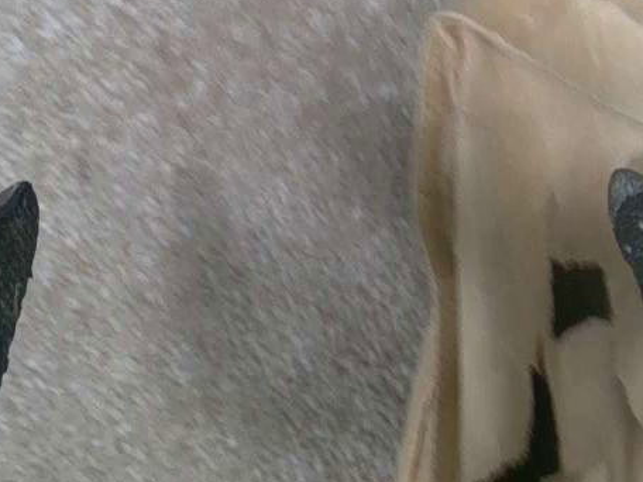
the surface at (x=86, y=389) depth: 198 mm
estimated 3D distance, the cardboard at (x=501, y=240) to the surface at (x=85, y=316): 117 mm
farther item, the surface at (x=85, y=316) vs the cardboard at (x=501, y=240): The surface at (x=85, y=316)
